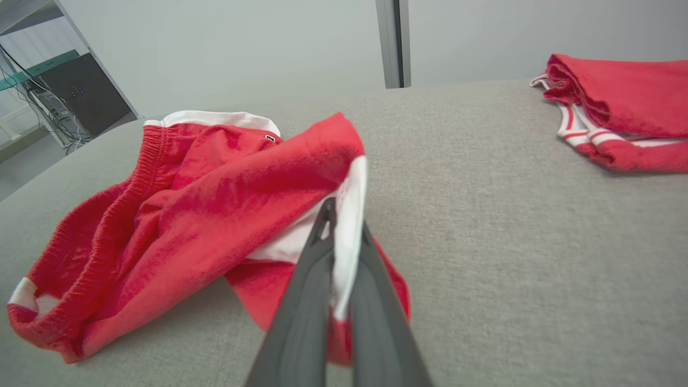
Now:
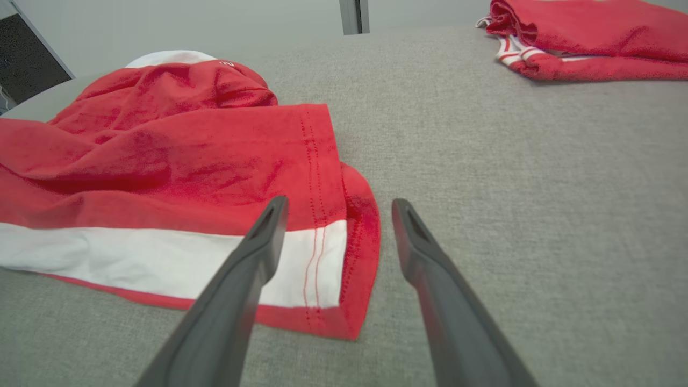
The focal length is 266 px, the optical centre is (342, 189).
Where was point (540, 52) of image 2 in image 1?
[615, 138]
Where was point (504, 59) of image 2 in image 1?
[569, 138]
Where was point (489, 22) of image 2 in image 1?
[547, 85]
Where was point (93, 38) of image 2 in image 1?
[155, 79]
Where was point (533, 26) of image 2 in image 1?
[603, 104]
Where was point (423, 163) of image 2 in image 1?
[478, 280]
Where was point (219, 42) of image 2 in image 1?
[266, 84]
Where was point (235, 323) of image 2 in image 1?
on the gripper
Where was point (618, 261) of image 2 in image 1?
out of view
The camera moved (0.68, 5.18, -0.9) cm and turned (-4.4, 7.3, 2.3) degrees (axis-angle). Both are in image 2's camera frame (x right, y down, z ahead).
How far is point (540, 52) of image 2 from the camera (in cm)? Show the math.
Match in image 1: (615, 138)
Lens distortion: too large to triangulate
Estimated depth ≈ 20.7 cm
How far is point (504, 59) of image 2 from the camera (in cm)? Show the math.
Match in image 1: (569, 138)
Lens distortion: small
Corrected for the turn = (569, 138) rotated by (4.4, -7.3, -2.3) degrees = (517, 114)
Parallax in y = 114 - 59 = 55 px
Pixels from centre = 114 - 189 = -75 px
Depth = (focal length * move down - pixels from centre * move ahead) / parallax = (266 * 5.18 - (-75) * (-0.9)) / 55 = (1377.88 - 67.5) / 55 = 1310.38 / 55 = 23.8 cm
